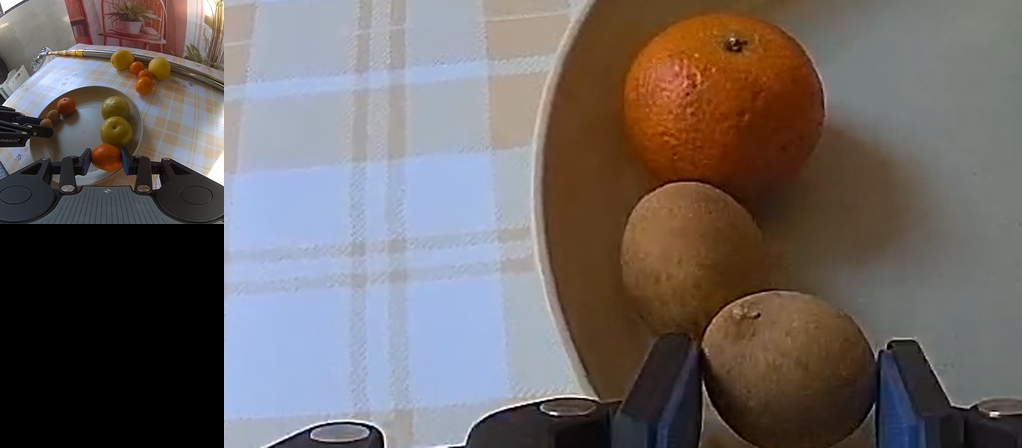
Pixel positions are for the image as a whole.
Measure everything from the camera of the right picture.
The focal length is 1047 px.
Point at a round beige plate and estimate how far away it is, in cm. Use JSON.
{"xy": [983, 288], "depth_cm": 20.2}
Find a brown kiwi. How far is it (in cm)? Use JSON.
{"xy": [690, 256], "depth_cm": 17.0}
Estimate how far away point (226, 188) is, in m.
0.20
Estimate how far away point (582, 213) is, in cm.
17.7
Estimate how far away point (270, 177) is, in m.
0.20
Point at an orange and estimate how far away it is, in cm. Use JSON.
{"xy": [726, 99], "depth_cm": 18.4}
